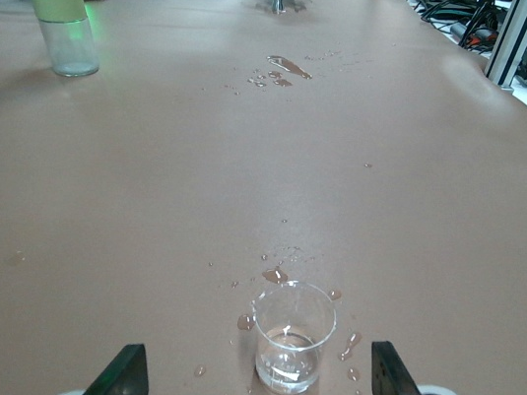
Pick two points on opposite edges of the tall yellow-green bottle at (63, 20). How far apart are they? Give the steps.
Actual size ~ 6.9 cm
Endpoints: (40, 27), (86, 14)
Size in pixels = sqrt((86 - 40)**2 + (27 - 14)**2) = 48 px
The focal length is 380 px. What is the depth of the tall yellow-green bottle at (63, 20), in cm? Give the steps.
Depth = focal length * actual size / size in pixels = 380 * 6.9 / 48 = 54.6 cm
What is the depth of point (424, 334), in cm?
29.5
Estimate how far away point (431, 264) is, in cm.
35.3
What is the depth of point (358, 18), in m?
1.101
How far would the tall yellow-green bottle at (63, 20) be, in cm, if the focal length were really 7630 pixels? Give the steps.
Depth = focal length * actual size / size in pixels = 7630 * 6.9 / 48 = 1096.8 cm
